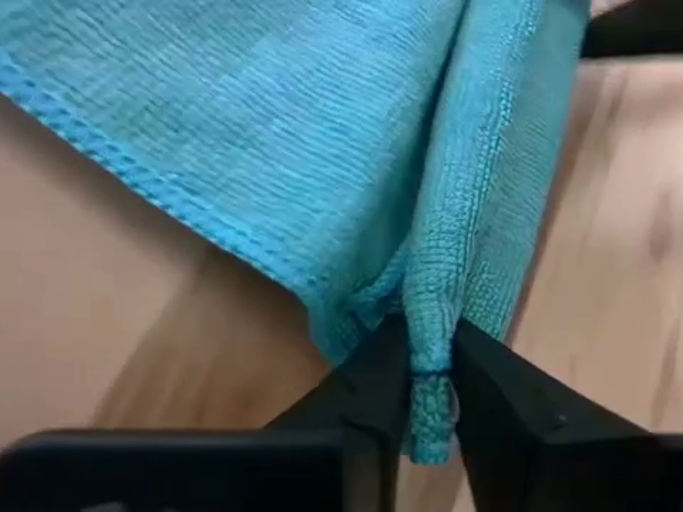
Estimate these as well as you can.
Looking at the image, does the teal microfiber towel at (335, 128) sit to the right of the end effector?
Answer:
Nope
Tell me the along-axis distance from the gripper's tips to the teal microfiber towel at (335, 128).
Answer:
About 20 mm
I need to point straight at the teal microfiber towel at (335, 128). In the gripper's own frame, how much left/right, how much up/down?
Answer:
Left: 24 mm; up: 47 mm
